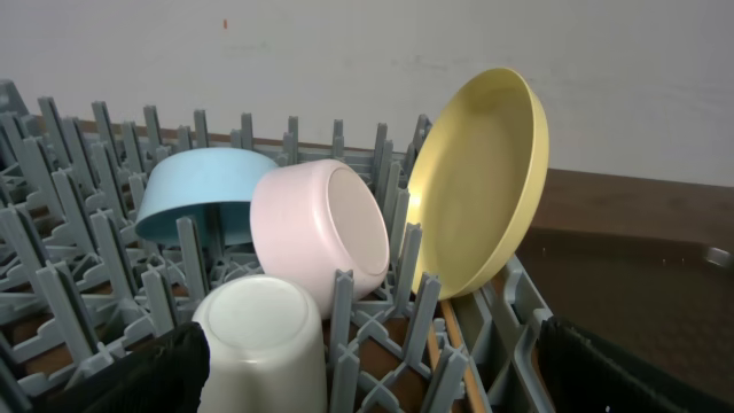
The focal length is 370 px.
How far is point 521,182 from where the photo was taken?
0.239 metres

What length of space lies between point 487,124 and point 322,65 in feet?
1.049

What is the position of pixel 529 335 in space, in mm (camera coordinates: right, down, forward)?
(92, 74, 213)

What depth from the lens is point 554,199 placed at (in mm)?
540

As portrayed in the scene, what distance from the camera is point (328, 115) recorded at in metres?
0.580

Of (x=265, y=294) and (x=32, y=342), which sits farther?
(x=32, y=342)

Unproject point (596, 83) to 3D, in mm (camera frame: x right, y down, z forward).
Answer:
(349, -190, 566)

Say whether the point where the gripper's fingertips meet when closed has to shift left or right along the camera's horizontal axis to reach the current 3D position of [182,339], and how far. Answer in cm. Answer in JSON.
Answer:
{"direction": "left", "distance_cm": 4.3}

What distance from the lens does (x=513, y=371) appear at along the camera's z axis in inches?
8.94

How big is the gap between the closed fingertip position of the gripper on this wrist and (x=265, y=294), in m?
0.097

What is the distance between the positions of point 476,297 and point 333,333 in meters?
0.107

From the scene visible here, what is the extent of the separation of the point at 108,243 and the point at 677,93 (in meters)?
0.764

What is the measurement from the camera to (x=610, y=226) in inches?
19.27

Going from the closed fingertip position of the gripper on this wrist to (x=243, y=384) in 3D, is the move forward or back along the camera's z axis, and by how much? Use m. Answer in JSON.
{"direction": "forward", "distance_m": 0.053}

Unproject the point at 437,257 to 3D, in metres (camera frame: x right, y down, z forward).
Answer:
(0.060, 0.044, 0.327)

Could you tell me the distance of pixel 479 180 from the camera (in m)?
0.304

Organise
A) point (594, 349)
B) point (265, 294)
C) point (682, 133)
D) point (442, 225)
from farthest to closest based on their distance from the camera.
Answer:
1. point (682, 133)
2. point (442, 225)
3. point (265, 294)
4. point (594, 349)

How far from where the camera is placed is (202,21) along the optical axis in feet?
1.673

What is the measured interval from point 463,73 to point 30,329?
56.3cm

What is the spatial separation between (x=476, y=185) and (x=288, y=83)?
1.194ft

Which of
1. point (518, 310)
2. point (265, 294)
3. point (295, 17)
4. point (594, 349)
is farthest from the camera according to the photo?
point (295, 17)

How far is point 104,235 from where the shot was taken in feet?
0.830

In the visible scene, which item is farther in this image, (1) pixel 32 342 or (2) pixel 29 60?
(2) pixel 29 60

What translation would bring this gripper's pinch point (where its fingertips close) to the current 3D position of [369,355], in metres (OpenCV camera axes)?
(0.001, 0.076, 0.182)

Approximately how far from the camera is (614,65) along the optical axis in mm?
554

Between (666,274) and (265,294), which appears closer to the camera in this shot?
(265,294)

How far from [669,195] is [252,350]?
69.6cm
